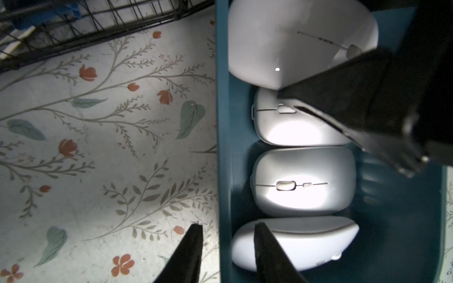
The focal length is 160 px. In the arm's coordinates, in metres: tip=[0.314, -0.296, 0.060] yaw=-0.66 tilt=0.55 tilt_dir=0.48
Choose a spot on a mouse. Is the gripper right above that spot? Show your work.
Mouse: pixel (313, 240)
Spot straight below the gripper: (213, 203)
Gap right in the image ≈ 0.068 m
Gap up in the image ≈ -0.017 m
Image right, in the arm's axes = (cos(yaw), sin(yaw)) = (cos(-0.66), sin(-0.66)) = (0.790, -0.613)
Image up, in the arm's axes = (-sin(yaw), cos(yaw)) = (0.613, 0.790)
Move = gap right × image right + gap up × image up = 0.068 × (0.790, -0.613) + (-0.017) × (0.613, 0.790) = (0.043, -0.055) m
New position = tip + move = (0.314, -0.296) + (0.043, -0.055) = (0.357, -0.351) m
Length of the move = √(0.043² + (-0.055)²) = 0.070 m
Lined up (within 0.02 m)? 0.070 ≥ 0.02, so no
